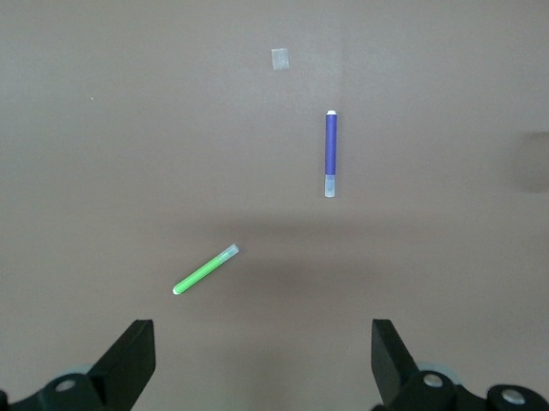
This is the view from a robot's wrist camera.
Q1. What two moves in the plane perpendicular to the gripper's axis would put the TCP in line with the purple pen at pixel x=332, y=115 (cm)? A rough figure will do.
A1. 8 cm to the right and 14 cm up

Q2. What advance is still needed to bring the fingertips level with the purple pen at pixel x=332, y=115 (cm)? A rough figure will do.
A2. about 41 cm

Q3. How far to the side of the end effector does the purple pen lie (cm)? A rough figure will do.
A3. 8 cm to the right

